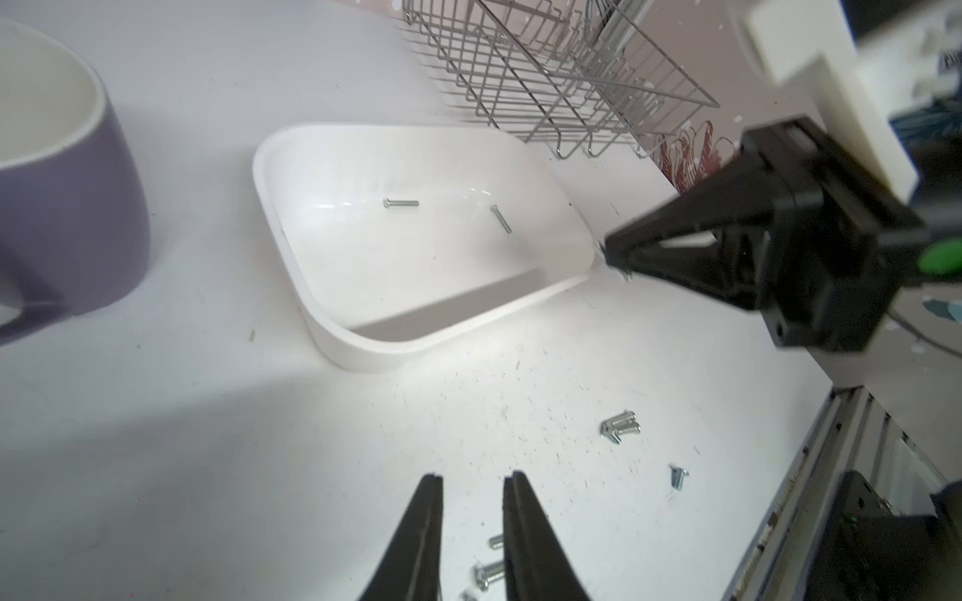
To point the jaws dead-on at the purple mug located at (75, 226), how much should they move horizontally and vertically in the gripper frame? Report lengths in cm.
Left by 16.0 cm / up by 5.0 cm.

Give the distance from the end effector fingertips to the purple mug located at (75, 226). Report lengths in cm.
Around 18.1 cm.

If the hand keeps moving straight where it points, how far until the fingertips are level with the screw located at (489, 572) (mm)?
Around 44 mm.

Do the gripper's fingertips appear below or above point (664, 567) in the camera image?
Above.

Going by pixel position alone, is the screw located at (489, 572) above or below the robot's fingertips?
Below.

